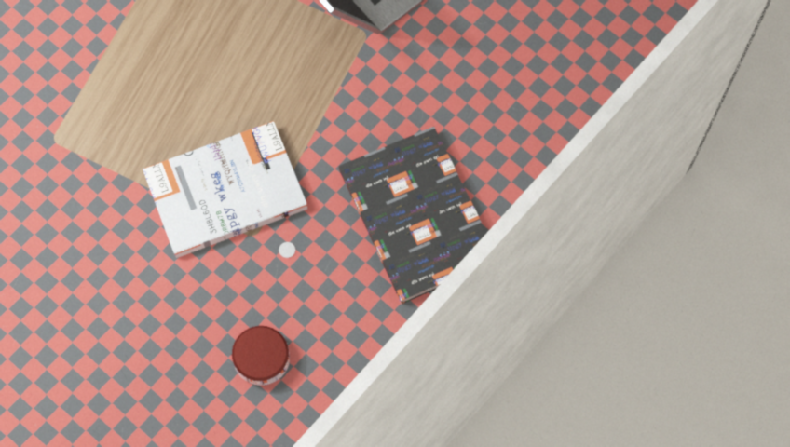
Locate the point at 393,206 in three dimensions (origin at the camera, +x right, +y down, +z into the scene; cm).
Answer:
(-0.2, -2.6, 253.0)

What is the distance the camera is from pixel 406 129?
2592 millimetres

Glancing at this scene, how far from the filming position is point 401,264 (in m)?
2.500

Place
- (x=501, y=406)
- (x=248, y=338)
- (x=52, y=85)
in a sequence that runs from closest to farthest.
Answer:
1. (x=248, y=338)
2. (x=52, y=85)
3. (x=501, y=406)

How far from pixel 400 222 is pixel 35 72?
637 millimetres

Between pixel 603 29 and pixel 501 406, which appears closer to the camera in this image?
pixel 603 29

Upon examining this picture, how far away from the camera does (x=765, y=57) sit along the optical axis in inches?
136.75

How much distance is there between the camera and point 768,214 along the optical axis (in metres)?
3.361

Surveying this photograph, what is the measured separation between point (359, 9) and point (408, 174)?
285 mm

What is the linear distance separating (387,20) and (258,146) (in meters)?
0.298

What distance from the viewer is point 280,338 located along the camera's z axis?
2448mm

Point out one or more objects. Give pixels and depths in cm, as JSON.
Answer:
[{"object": "can", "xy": [261, 355], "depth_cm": 244.0}]

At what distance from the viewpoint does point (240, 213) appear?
99.30 inches

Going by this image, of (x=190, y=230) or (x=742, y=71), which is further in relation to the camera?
(x=742, y=71)

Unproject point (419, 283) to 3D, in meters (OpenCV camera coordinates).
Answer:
(0.037, 0.091, 2.490)

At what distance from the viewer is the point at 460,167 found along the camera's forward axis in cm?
257.2

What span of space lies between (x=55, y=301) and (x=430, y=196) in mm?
595

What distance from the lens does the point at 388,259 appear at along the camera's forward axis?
250.2 cm
